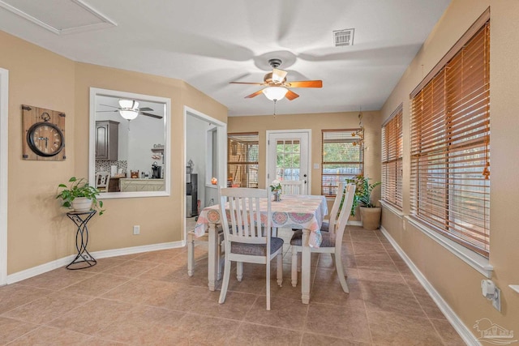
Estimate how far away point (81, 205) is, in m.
3.133
